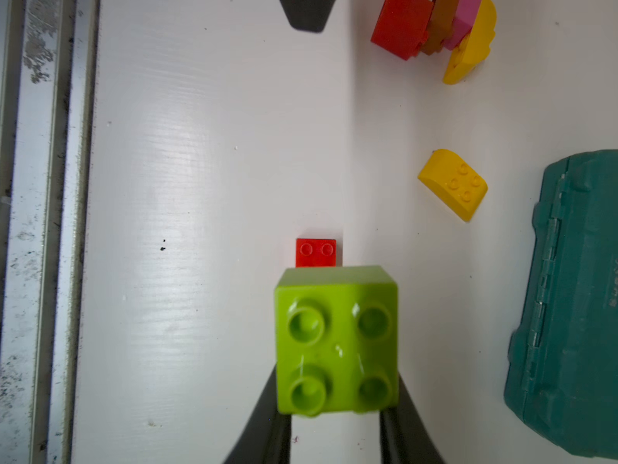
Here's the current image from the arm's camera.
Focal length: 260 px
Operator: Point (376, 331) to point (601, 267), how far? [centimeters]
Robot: 26.5 cm
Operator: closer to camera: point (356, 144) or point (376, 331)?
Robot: point (376, 331)
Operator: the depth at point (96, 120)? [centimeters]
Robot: 20.7 cm
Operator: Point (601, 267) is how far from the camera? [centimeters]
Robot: 19.6 cm
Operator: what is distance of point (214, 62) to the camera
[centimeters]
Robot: 21.5 cm
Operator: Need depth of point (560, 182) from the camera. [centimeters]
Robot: 21.6 cm
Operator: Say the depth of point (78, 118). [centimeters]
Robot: 20.4 cm
